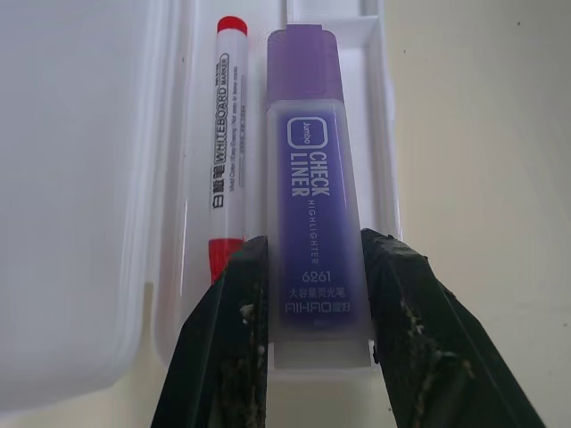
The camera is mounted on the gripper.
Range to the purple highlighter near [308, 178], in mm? 90 millimeters
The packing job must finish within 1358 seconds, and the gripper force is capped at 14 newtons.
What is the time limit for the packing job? The time limit is 1358 seconds.
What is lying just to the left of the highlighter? A red whiteboard marker
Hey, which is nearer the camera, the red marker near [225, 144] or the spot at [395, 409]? the spot at [395, 409]
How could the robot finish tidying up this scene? It could set the highlighter down inside the open case and open its fingers to let go. Then it could move clear and close the lid.
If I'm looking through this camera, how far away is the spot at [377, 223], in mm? 134 millimeters
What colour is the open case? The open case is white.
